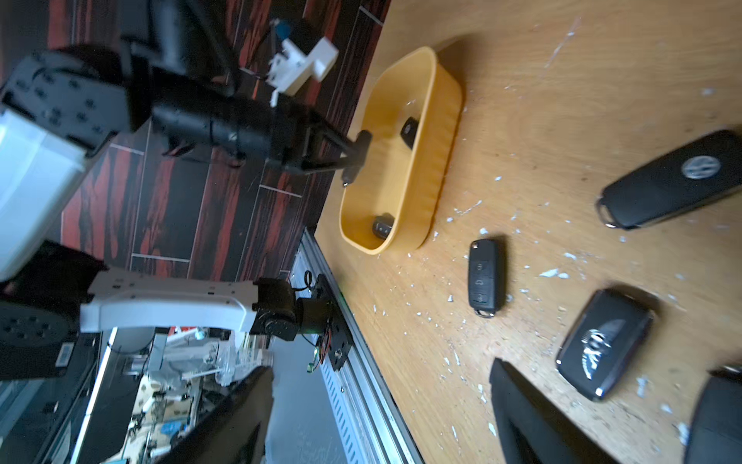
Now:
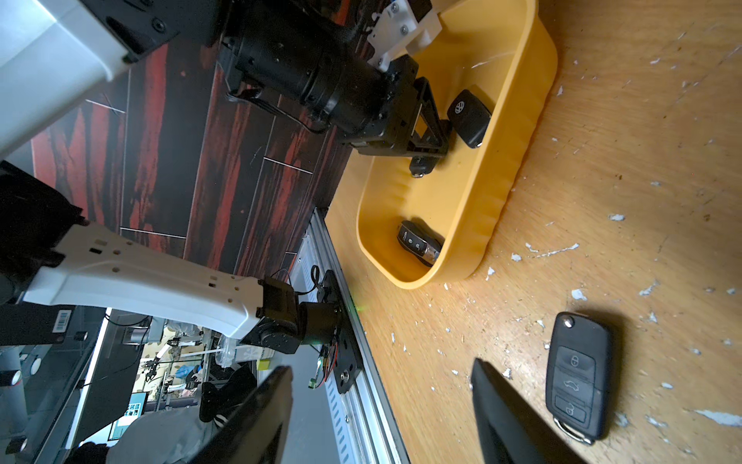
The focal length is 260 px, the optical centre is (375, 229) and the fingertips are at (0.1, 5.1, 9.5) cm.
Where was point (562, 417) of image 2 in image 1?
[477, 305]
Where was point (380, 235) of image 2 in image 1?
[358, 229]
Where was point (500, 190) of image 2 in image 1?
[434, 179]
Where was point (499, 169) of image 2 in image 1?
[430, 164]
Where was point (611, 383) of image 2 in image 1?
[499, 273]
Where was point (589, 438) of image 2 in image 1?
[491, 312]
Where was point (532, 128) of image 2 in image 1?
[450, 136]
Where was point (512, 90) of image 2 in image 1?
[429, 111]
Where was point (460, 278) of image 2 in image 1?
[417, 245]
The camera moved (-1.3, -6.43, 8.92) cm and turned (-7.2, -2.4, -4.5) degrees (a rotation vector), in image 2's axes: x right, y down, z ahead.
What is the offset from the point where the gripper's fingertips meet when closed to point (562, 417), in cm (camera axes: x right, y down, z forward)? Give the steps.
Same point in image 1: (477, 305)
Lens distortion: small
Corrected for the turn = (477, 305) rotated by (7.2, 2.4, 4.5) degrees = (482, 280)
Parallax in y = 280 − 417 = -137 px
Pixels from centre = 280 − 229 = 51 px
Depth = (focal length × move down − pixels from centre × move ahead) / parallax = (260 × (-6.43) − 51 × 8.92) / (-137) = (-1671.8 − 454.92) / (-137) = -2126.72 / (-137) = 15.5 cm
Right of the camera ≈ 11.2 cm
Down from the camera ≈ 10.5 cm
Offset = (right, down, depth) − fingertips = (11.2, 10.5, 15.5) − (0.1, 5.1, 9.5) = (11.1, 5.4, 6.0) cm
Would closing now pinch that exact spot? no
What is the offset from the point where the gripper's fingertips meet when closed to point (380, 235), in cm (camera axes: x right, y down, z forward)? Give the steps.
Same point in image 1: (358, 229)
Lens distortion: small
Corrected for the turn = (358, 229) rotated by (7.2, 2.4, 4.5) degrees = (370, 195)
Parallax in y = 195 − 235 = -40 px
Pixels from centre = 195 − 229 = -34 px
Depth = (focal length × move down − pixels from centre × move ahead) / parallax = (260 × (-6.43) − (-34) × 8.92) / (-40) = (-1671.8 − (-303.28)) / (-40) = -1368.52 / (-40) = 34.2 cm
Right of the camera = (x − centre x) × depth / focal length = (380 − 375) × 34.2 / 260 = 0.7 cm
Down from the camera = (y − centre y) × depth / focal length = (235 − 229) × 34.2 / 260 = 0.8 cm
Offset = (right, down, depth) − fingertips = (0.7, 0.8, 34.2) − (0.1, 5.1, 9.5) = (0.6, -4.3, 24.7) cm
Would closing now pinch that exact spot? no
